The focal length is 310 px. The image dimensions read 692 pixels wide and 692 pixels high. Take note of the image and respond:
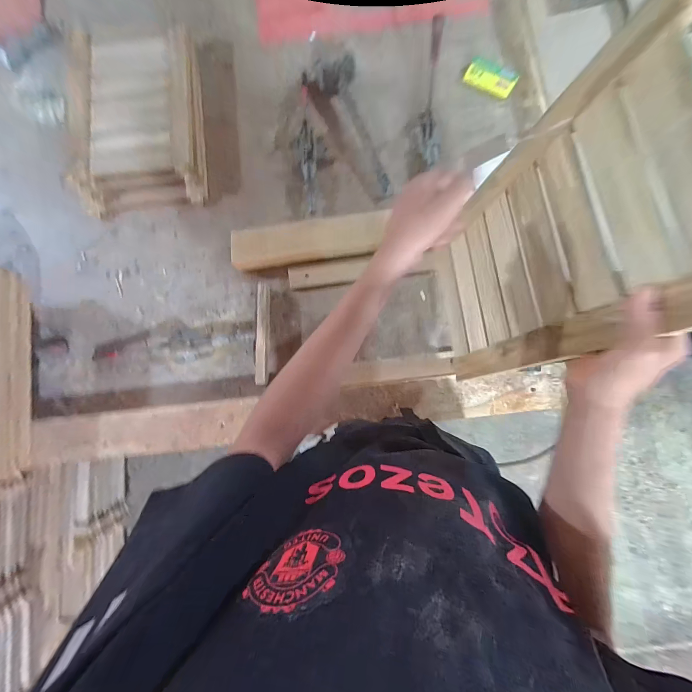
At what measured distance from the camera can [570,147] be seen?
13.96 inches

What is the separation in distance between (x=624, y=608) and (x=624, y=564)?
0.691 feet

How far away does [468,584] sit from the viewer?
0.173 metres

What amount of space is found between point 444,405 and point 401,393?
0.097 meters

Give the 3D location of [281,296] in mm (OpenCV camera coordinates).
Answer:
(-156, -119, 744)

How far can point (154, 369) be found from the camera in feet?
2.425

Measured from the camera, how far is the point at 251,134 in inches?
31.12

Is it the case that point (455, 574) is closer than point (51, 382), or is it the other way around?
point (455, 574)

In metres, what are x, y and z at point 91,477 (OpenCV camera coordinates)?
(-1.002, 0.520, 1.209)

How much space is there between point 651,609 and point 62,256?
256.7 centimetres

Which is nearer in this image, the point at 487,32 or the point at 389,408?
the point at 389,408

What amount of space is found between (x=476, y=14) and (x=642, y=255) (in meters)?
0.957

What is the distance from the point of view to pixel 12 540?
0.881 metres

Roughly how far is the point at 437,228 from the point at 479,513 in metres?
0.262

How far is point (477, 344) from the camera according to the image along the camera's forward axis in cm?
53.3

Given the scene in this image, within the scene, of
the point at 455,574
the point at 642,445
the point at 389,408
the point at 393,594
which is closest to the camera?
the point at 393,594

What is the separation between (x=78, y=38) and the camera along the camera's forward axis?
758 millimetres

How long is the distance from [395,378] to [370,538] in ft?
1.641

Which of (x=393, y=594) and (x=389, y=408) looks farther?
(x=389, y=408)

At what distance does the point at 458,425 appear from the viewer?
146.7 cm

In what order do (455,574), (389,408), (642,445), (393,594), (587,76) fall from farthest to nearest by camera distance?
1. (642,445)
2. (389,408)
3. (587,76)
4. (455,574)
5. (393,594)

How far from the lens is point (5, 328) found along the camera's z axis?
0.628 meters

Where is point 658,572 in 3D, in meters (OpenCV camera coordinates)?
(1.401, 1.015, 1.373)
